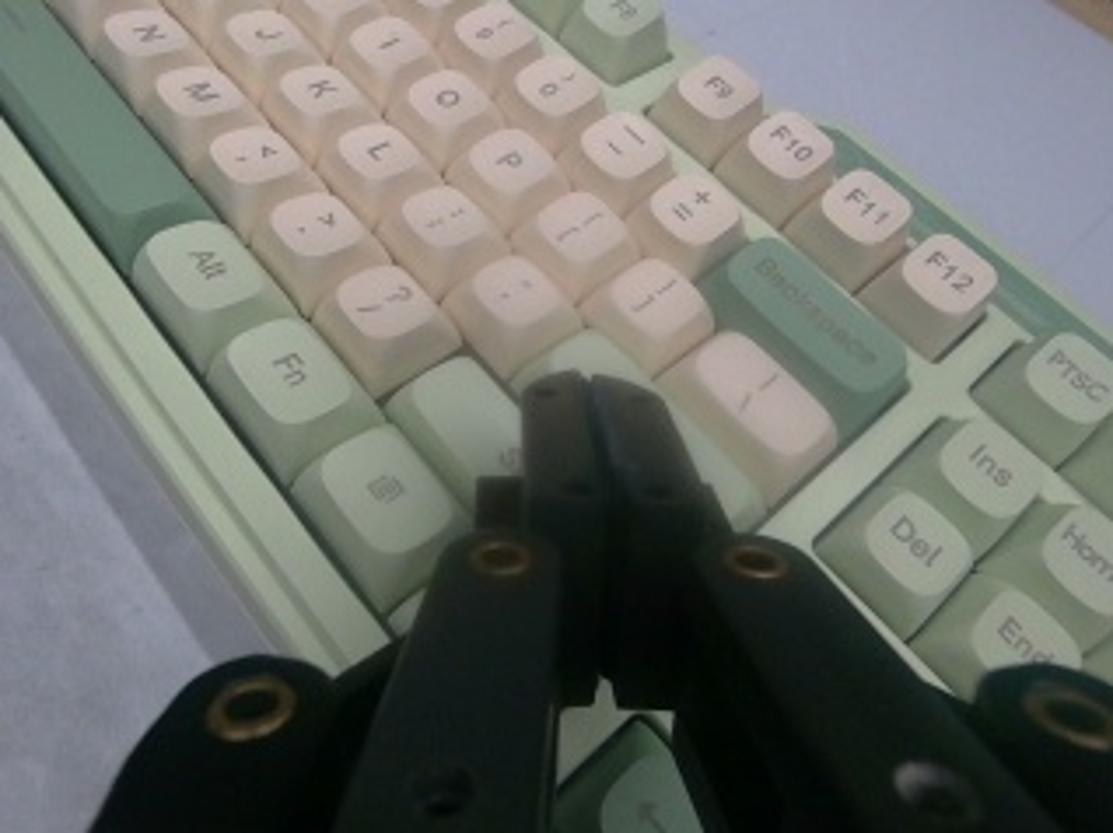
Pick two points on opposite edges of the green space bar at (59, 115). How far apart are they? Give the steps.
Actual size ≈ 1.7 cm
Edges: (22, 143), (104, 82)
Size in pixels = √((104 − 22)² + (143 − 82)²) = 102 px
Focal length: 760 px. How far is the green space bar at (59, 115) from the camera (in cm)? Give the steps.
Distance from the camera = focal length × actual size ÷ size in pixels = 760 × 1.7 ÷ 102 = 12.7 cm
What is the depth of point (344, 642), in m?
0.097
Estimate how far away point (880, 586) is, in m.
0.111
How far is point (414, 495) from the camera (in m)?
0.103
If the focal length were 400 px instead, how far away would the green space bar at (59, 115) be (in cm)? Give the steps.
Distance from the camera = focal length × actual size ÷ size in pixels = 400 × 1.7 ÷ 102 = 6.7 cm
